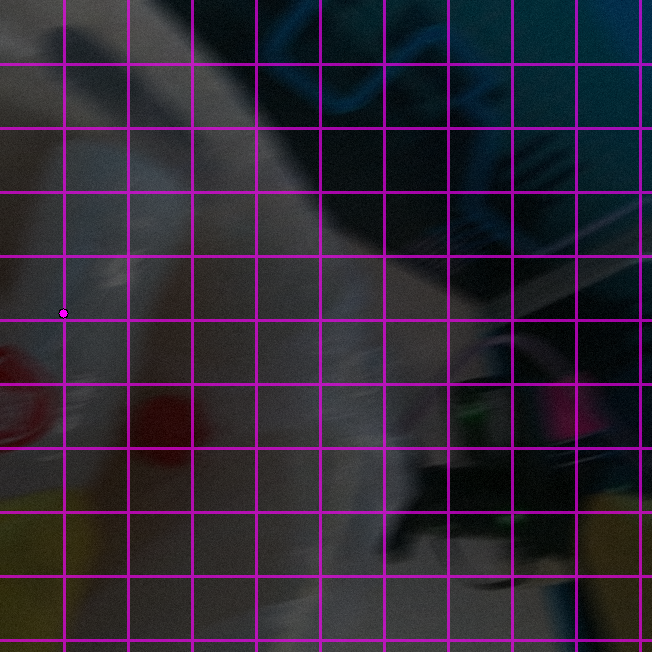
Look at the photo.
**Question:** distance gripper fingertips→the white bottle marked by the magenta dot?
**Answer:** Distance is 0.137 meters.

